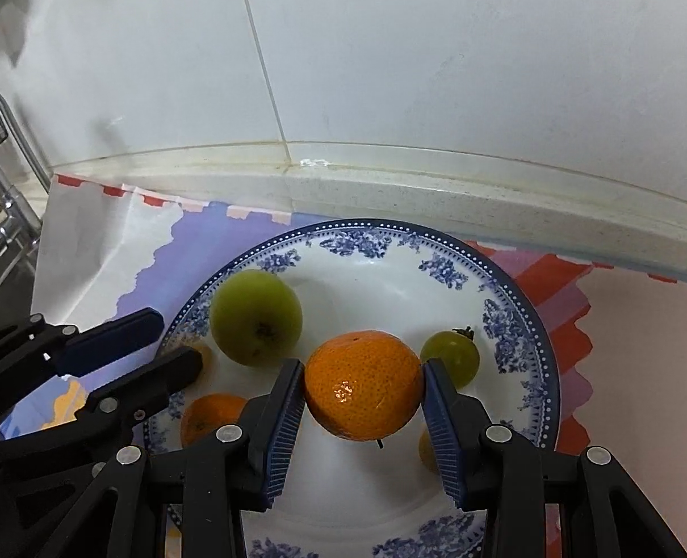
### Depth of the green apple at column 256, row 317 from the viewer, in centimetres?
around 16.2 centimetres

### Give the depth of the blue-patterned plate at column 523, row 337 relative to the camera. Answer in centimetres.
around 15.7 centimetres

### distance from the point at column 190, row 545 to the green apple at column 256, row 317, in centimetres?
around 12.3 centimetres

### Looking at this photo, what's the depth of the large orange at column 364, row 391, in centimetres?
around 9.9 centimetres

